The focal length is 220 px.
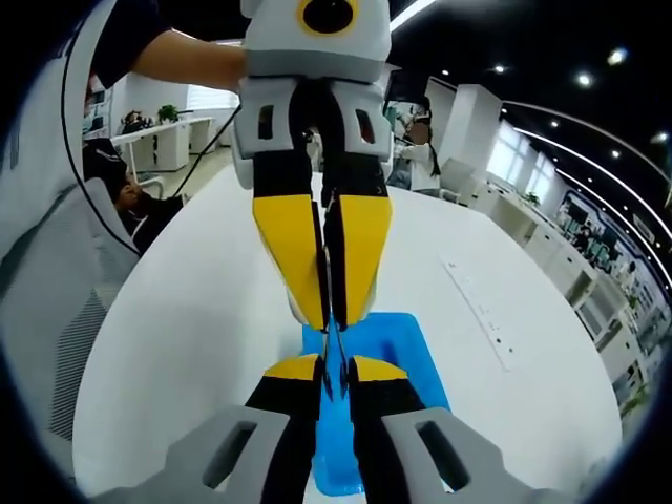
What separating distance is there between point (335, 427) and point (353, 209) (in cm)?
19.1

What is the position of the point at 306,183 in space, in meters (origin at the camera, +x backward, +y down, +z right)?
(-0.079, -0.027, -0.012)

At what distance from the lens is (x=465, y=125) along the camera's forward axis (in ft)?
10.088

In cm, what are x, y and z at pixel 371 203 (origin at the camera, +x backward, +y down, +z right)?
(-8.2, -2.0, 1.3)

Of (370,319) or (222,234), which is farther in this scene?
(222,234)

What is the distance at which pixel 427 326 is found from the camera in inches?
11.44

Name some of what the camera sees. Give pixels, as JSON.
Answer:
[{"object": "grey mesh chair", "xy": [54, 314]}]

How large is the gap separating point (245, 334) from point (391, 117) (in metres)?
1.972

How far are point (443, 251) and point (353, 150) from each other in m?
0.471

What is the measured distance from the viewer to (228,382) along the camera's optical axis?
6.76 inches

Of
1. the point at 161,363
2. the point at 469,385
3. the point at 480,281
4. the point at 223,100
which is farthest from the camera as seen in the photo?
the point at 223,100

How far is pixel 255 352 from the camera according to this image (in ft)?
0.684

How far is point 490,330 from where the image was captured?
0.302 metres

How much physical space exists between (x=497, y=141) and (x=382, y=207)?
5.627 meters

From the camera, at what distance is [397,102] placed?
1555mm

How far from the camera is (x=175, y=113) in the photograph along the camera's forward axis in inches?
93.44

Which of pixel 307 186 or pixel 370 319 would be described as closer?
pixel 307 186

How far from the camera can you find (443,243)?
0.527 metres
